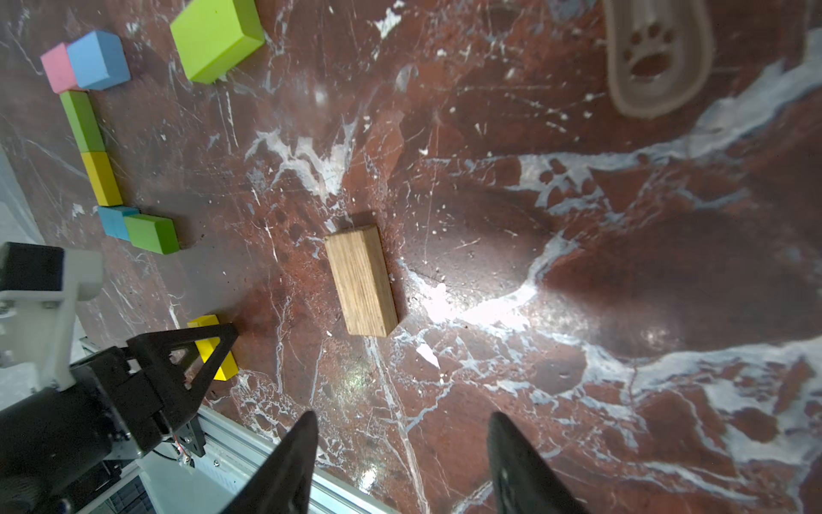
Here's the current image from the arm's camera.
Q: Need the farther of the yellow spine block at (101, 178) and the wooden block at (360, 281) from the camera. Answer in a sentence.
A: The more distant is the yellow spine block.
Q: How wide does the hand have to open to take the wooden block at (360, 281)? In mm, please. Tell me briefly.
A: Roughly 32 mm.
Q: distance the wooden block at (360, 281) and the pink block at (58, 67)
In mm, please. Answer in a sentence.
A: It comes to 344 mm.
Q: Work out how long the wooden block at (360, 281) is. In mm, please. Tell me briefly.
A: 60 mm or so.
